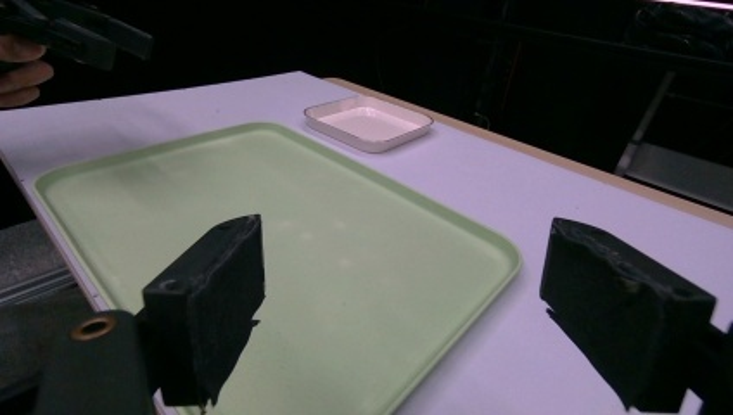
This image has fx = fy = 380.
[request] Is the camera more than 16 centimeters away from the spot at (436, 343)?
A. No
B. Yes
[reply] B
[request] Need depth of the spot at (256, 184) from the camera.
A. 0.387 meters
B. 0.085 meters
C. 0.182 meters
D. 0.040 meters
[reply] A
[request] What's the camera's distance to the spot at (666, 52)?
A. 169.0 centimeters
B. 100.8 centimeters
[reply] B
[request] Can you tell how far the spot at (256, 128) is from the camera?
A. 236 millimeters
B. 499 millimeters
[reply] B
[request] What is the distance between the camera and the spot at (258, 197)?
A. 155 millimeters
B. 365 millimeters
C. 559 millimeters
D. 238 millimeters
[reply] B
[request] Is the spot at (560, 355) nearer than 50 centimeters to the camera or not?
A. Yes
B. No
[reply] A
